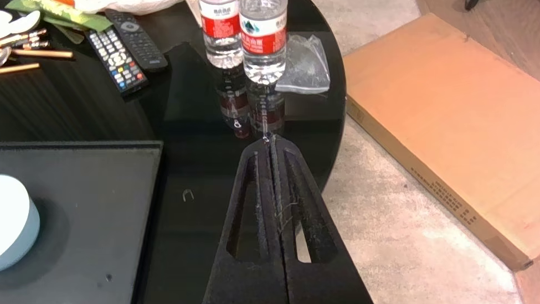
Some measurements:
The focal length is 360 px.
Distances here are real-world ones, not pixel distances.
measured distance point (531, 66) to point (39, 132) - 1361 mm.
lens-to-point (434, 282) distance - 826 mm.
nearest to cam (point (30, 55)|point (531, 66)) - Point (30, 55).
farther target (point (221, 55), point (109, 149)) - Point (221, 55).
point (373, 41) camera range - 1178 mm.
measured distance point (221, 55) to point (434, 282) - 682 mm.
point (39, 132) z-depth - 518 mm.
